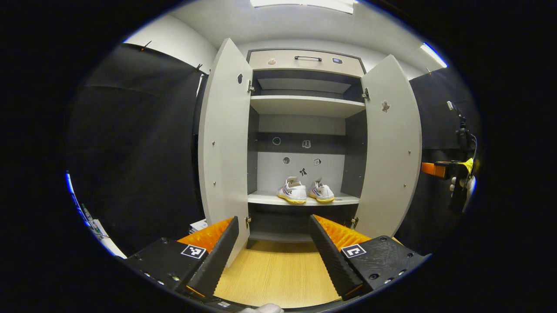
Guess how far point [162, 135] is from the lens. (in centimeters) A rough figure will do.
Maybe 64 centimeters.

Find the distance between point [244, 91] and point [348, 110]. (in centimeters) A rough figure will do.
Roughly 43 centimeters in a straight line.

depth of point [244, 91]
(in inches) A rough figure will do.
I'd estimate 16 inches.

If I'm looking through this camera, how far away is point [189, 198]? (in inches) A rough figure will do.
Roughly 33 inches from the viewpoint.

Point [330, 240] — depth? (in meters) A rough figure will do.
Roughly 0.09 meters from the viewpoint.

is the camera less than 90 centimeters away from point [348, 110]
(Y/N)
Y

